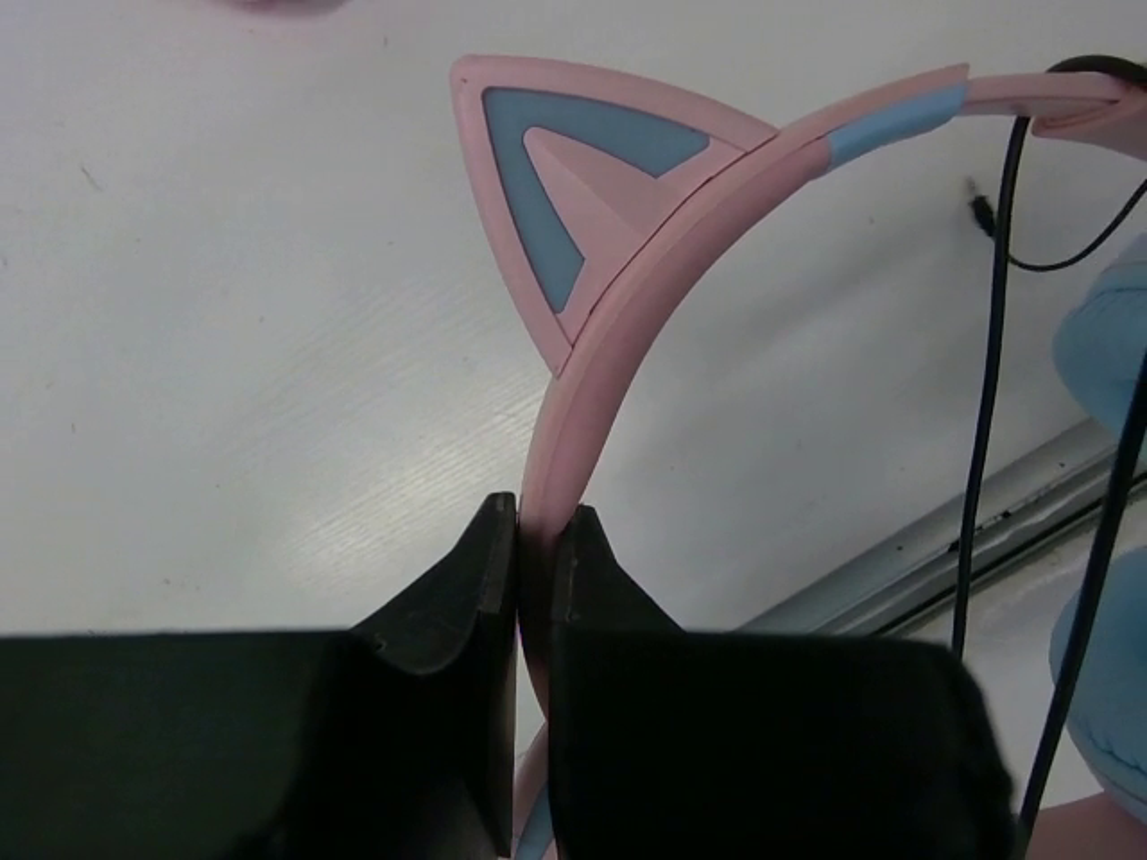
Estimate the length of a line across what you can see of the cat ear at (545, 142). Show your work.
Actual size ≈ 3.8 cm
Opposite edges: (458, 63), (649, 237)
Size in the image = √((649 − 458)² + (237 − 63)²) = 258 px
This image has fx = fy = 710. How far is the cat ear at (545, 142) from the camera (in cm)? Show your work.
Distance from the camera = focal length × actual size ÷ size in the image = 710 × 3.8 ÷ 258 = 10.5 cm
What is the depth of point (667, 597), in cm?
35.2
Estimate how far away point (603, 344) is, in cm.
11.5
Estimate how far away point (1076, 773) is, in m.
0.337
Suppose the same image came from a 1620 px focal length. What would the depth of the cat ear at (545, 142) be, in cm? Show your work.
Distance from the camera = focal length × actual size ÷ size in the image = 1620 × 3.8 ÷ 258 = 23.9 cm
